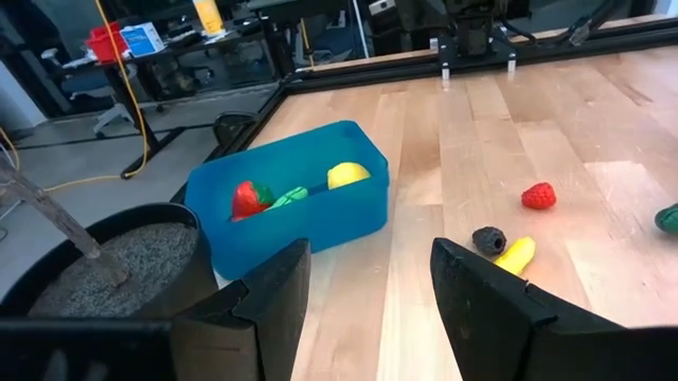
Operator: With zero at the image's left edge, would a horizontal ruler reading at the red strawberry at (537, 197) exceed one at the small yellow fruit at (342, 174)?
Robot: yes
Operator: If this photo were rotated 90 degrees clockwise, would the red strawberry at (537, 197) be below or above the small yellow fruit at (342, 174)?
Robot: below
